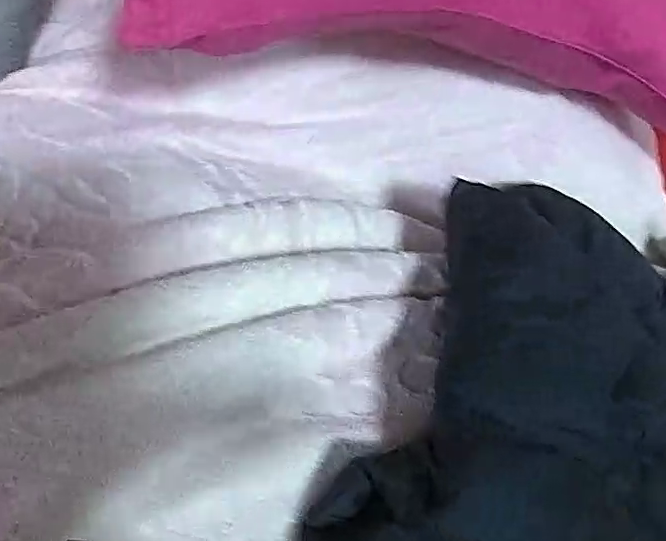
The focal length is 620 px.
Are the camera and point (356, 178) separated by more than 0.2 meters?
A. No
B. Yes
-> B. Yes
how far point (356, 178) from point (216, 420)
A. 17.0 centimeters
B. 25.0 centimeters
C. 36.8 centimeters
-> A. 17.0 centimeters
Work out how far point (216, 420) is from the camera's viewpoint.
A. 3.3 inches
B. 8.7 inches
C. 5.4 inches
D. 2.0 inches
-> B. 8.7 inches
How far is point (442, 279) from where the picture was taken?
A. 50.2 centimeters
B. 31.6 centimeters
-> B. 31.6 centimeters
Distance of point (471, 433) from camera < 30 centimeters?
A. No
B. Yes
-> B. Yes
